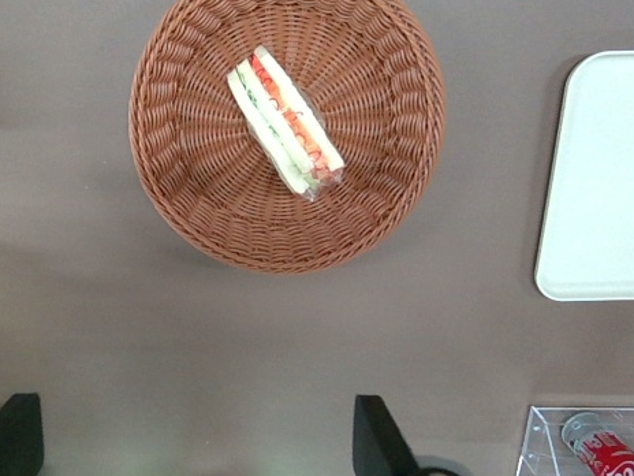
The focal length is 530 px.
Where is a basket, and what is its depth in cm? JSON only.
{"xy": [197, 192], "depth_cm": 55.7}
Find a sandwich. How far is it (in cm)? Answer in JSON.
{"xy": [286, 122], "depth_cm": 45.3}
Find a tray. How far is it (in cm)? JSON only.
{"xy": [621, 171], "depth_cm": 55.0}
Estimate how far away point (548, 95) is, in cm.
52.9
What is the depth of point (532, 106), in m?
0.53
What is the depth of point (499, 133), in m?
0.54
